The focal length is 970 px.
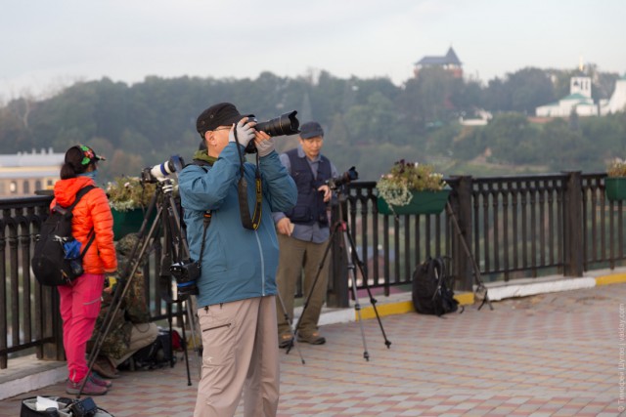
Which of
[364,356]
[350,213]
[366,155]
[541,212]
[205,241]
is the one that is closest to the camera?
[205,241]

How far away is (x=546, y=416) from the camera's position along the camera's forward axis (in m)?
5.37

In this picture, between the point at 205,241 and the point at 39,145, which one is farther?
the point at 39,145

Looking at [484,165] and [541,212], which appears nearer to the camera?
[541,212]

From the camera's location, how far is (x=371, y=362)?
7.27m

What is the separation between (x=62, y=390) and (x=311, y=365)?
5.97 feet

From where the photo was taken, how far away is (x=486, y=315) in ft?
31.2

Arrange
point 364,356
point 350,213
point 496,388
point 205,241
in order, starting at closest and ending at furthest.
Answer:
1. point 205,241
2. point 496,388
3. point 364,356
4. point 350,213

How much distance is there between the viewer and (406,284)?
10078 mm

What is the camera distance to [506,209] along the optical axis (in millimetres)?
10672

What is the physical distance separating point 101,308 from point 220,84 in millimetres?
67126

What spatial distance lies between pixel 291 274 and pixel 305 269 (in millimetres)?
215

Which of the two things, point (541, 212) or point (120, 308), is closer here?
point (120, 308)

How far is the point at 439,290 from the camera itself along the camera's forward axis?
9422 mm

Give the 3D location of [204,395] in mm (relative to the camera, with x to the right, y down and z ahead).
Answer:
(-446, 771, 4020)

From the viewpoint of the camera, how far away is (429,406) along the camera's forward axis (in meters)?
5.71

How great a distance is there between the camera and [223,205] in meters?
4.13

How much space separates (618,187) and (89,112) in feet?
206

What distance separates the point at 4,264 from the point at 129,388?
1.18 metres

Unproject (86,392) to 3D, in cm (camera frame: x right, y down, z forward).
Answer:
(-149, 121, 641)

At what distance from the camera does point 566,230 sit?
11.5 meters

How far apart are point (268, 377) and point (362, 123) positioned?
71.4 m

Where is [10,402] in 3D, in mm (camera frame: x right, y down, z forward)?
(-1928, 1239, 6199)
